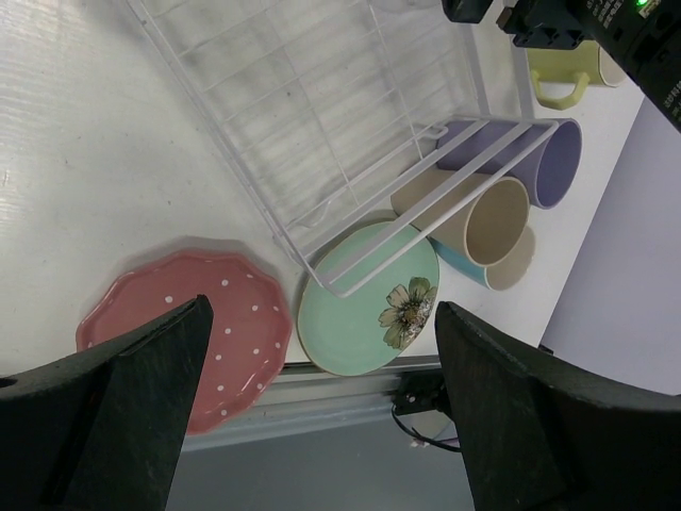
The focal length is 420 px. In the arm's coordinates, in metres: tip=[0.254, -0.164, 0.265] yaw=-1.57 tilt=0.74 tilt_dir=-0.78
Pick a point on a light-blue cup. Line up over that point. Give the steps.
Light-blue cup: at (502, 276)
Spot straight below the gripper: (170, 182)
Error right in the image: about 0.334 m
Error up in the image: about -0.127 m
Image right, in the arm's axes = (cos(yaw), sin(yaw)) = (cos(-1.57), sin(-1.57)) = (0.001, -1.000)
Image up, in the arm's axes = (-sin(yaw), cos(yaw)) = (1.000, 0.001)
Move = error right * image right + error up * image up = 0.334 * (0.001, -1.000) + (-0.127) * (1.000, 0.001) = (-0.127, -0.334) m
New position = tip + move = (0.254, -0.164) + (-0.127, -0.334) = (0.127, -0.498) m
Length of the move = sqrt((-0.127)^2 + (-0.334)^2) = 0.357 m
Lined up already (within 0.02 m)? 0.357 >= 0.02, so no
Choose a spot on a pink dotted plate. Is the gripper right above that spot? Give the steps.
Pink dotted plate: at (251, 322)
Spot straight below the gripper: (170, 182)
Error right in the image: about 0.058 m
Error up in the image: about -0.149 m
Image right, in the arm's axes = (cos(yaw), sin(yaw)) = (cos(-1.57), sin(-1.57)) = (0.001, -1.000)
Image up, in the arm's axes = (-sin(yaw), cos(yaw)) = (1.000, 0.001)
Move = error right * image right + error up * image up = 0.058 * (0.001, -1.000) + (-0.149) * (1.000, 0.001) = (-0.149, -0.058) m
New position = tip + move = (0.254, -0.164) + (-0.149, -0.058) = (0.105, -0.222) m
Length of the move = sqrt((-0.149)^2 + (-0.058)^2) = 0.160 m
Lined up (within 0.02 m)? 0.160 >= 0.02, so no
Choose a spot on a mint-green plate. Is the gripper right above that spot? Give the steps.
Mint-green plate: at (353, 334)
Spot straight below the gripper: (170, 182)
Error right in the image: about 0.183 m
Error up in the image: about -0.202 m
Image right, in the arm's axes = (cos(yaw), sin(yaw)) = (cos(-1.57), sin(-1.57)) = (0.001, -1.000)
Image up, in the arm's axes = (-sin(yaw), cos(yaw)) = (1.000, 0.001)
Move = error right * image right + error up * image up = 0.183 * (0.001, -1.000) + (-0.202) * (1.000, 0.001) = (-0.202, -0.183) m
New position = tip + move = (0.254, -0.164) + (-0.202, -0.183) = (0.052, -0.347) m
Length of the move = sqrt((-0.202)^2 + (-0.183)^2) = 0.273 m
Lined up (within 0.02 m)? 0.273 >= 0.02, so no
